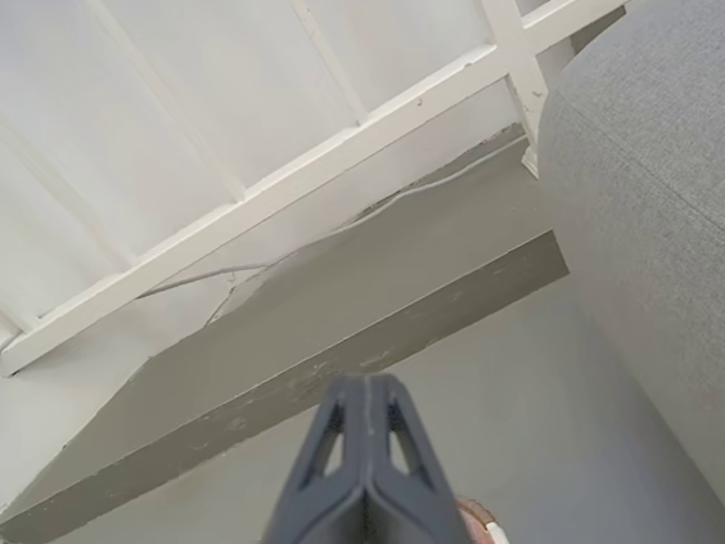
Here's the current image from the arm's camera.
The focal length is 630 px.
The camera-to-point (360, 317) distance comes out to 856 mm.
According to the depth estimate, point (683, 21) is 416 mm from the camera.
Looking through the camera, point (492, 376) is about 736 mm away.
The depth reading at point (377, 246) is 980 mm.
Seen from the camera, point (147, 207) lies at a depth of 1094 mm.
